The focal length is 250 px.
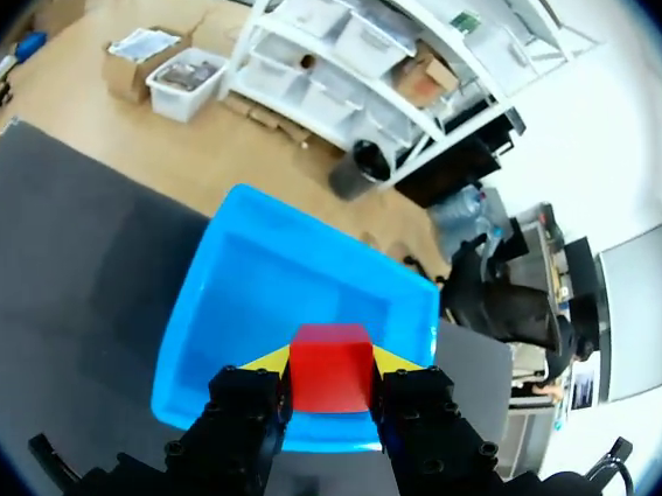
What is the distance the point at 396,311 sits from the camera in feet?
0.913

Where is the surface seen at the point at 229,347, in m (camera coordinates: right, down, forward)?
(-0.088, 0.085, 0.187)

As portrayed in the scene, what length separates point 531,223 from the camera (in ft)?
6.101

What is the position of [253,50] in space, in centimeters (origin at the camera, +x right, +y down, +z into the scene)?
(-35.3, -90.9, 82.2)

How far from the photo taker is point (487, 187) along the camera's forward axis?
1596mm

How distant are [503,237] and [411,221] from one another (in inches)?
29.60

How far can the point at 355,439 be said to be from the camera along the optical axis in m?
0.154

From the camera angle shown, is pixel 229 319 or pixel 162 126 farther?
pixel 162 126

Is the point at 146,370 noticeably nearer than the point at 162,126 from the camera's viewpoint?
Yes

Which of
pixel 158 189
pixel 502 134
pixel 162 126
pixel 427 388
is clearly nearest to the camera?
pixel 427 388

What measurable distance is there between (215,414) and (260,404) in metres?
0.016

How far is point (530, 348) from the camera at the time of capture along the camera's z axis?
108.2cm

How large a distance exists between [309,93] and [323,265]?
1094 millimetres

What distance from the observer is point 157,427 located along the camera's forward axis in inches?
4.93

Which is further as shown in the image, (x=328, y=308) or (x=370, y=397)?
(x=328, y=308)

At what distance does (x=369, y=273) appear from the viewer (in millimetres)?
236

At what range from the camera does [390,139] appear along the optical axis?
46.12 inches

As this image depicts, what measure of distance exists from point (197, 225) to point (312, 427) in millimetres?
211

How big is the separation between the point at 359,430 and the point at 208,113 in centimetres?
138.0

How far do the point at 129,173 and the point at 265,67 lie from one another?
30.55 inches

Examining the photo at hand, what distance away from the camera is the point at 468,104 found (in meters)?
1.165

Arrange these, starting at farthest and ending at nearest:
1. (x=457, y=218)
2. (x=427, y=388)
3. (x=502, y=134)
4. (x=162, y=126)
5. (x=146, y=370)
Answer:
(x=457, y=218)
(x=502, y=134)
(x=162, y=126)
(x=146, y=370)
(x=427, y=388)

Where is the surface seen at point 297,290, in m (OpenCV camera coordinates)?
(-0.033, 0.041, 0.238)
